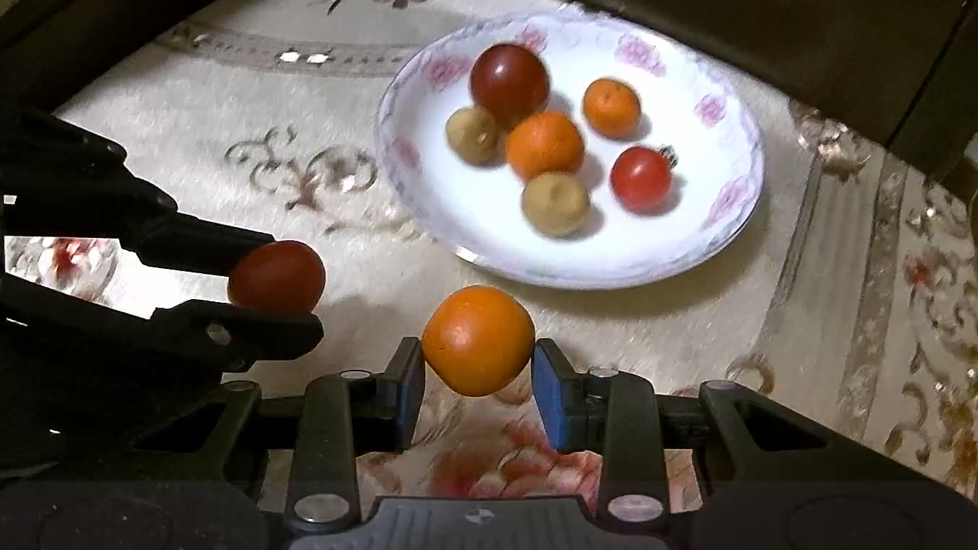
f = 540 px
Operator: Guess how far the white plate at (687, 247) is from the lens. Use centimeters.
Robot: 20.6 cm
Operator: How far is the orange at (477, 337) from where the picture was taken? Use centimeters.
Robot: 13.3 cm
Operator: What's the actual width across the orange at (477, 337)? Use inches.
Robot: 1.1 in
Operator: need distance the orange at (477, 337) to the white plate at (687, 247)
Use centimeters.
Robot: 11.3 cm
